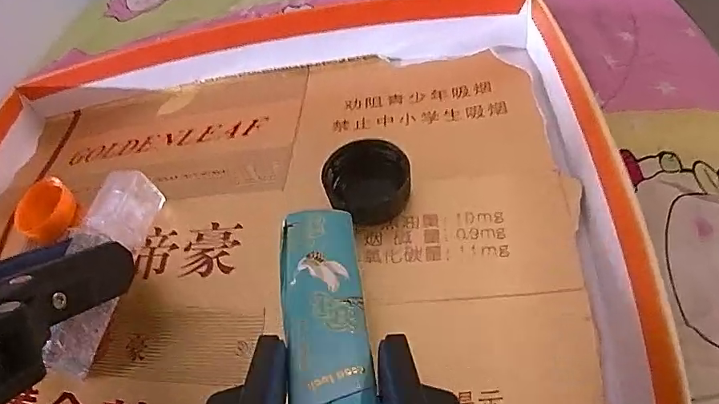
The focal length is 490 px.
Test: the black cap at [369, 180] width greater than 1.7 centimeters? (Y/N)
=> Y
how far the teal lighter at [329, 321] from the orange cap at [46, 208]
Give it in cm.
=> 15.7 centimeters
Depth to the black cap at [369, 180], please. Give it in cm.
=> 16.6 centimeters
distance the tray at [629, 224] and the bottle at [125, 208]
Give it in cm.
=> 16.7 centimeters
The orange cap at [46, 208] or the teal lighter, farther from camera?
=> the orange cap
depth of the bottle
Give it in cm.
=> 17.1 centimeters
